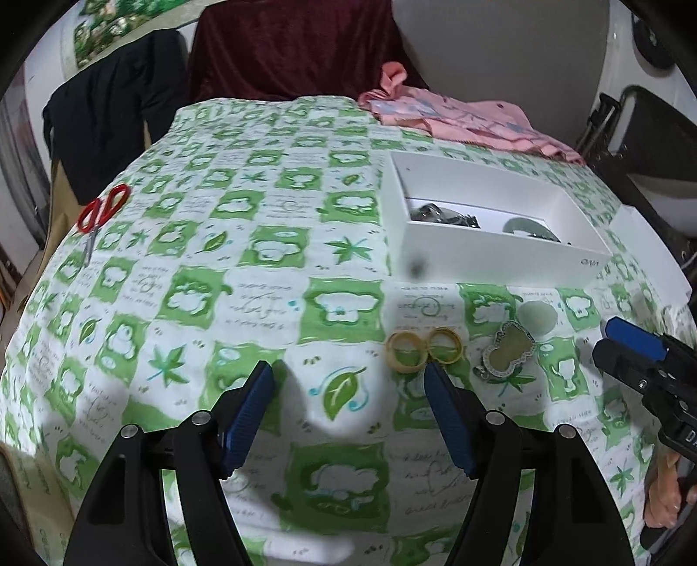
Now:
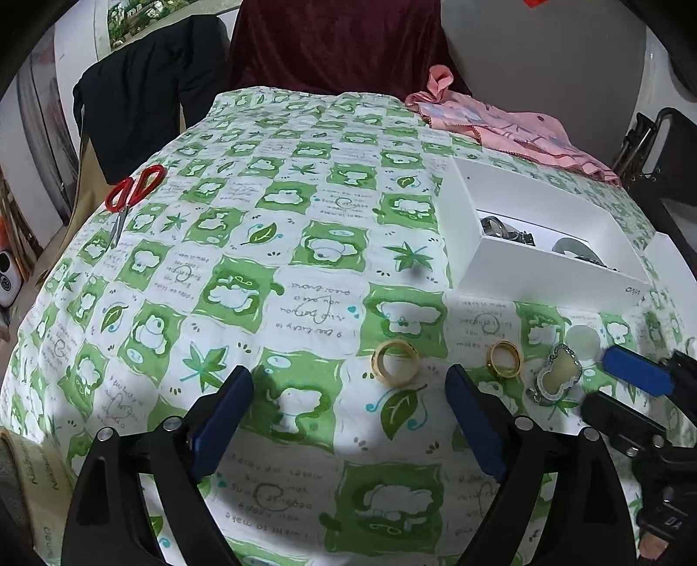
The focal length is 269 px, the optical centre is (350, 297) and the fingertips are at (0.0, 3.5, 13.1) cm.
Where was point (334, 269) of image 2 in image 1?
[277, 267]
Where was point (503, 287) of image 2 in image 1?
[444, 270]
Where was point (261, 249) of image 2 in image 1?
[213, 255]
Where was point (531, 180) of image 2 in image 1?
[479, 166]
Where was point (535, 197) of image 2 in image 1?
[480, 181]
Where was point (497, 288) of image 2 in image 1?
[437, 271]
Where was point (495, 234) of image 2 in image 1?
[435, 220]
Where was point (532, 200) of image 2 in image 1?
[477, 184]
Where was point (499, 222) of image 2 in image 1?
[437, 208]
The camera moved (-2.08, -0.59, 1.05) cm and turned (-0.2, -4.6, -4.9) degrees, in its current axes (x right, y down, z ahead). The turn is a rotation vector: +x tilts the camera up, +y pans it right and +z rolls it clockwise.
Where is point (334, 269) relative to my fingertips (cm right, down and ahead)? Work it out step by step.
In image 1: (277, 267)
Lens distortion: small
With the camera's turn undone = (277, 267) rotated by (0.2, 4.6, 4.9) degrees = (302, 261)
Shift in x = 302 − 334 = -32 px
Pixels from centre = 302 − 350 = -48 px
Depth = (focal length × move right − pixels from centre × move ahead) ÷ shift = (269 × (-2.08) − (-48) × 1.05) ÷ (-32) = (-559.52 − (-50.4)) ÷ (-32) = -509.12 ÷ (-32) = 15.9 cm
Right of the camera = (x − centre x) × depth ÷ focal length = (334 − 350) × 15.9 ÷ 269 = -0.9 cm
Down from the camera = (y − centre y) × depth ÷ focal length = (269 − 297) × 15.9 ÷ 269 = -1.7 cm
From the fingertips = (right, down, depth) − fingertips = (-0.9, -1.7, 15.9) − (0.0, 3.5, 13.1) = (-0.9, -5.2, 2.8) cm
Between the fingers? no
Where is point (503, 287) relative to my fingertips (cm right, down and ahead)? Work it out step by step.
In image 1: (444, 270)
Lens distortion: too large to triangulate
Depth by eye ≈ 13.9 cm
Right of the camera ≈ 9.0 cm
Down from the camera ≈ -0.6 cm
From the fingertips = (right, down, depth) − fingertips = (9.0, -0.6, 13.9) − (0.0, 3.5, 13.1) = (9.0, -4.1, 0.8) cm
Between the fingers? no
